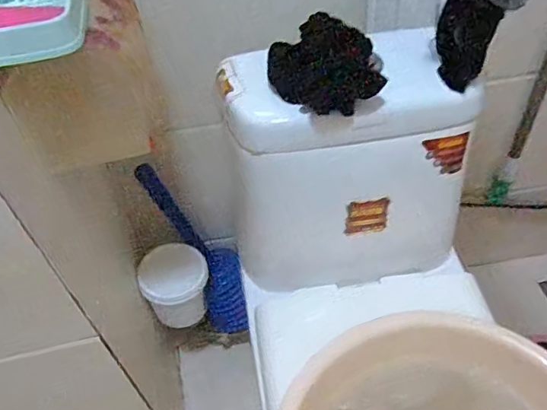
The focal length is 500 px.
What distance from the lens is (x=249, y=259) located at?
89.1 centimetres

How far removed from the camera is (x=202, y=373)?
3.793 feet

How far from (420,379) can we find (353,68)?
14.73 inches

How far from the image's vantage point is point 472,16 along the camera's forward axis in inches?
23.17

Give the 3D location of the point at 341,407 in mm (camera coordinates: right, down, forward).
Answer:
(76, 229, 555)

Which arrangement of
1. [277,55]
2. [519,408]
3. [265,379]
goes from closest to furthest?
[519,408] < [277,55] < [265,379]

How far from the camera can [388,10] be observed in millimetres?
731

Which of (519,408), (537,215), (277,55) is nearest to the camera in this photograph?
(519,408)

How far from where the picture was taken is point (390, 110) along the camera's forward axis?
24.22 inches

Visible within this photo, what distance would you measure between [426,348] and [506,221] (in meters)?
0.85

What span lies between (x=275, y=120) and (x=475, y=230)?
88.9cm

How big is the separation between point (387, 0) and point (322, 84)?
0.680 ft

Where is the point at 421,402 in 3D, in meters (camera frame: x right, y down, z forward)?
(0.170, 0.226, 0.565)

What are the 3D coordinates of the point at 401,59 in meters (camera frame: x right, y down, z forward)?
(0.163, -0.185, 0.658)

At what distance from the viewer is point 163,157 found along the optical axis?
0.88 metres

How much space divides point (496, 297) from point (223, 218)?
773 mm

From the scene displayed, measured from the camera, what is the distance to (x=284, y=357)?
76.4cm

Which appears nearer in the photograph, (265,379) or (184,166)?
(265,379)

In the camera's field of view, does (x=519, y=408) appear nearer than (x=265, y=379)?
Yes

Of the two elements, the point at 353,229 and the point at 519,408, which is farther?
the point at 353,229

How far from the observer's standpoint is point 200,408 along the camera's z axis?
44.20 inches

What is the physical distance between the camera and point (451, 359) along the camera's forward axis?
1.893ft

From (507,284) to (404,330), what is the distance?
2.684 ft
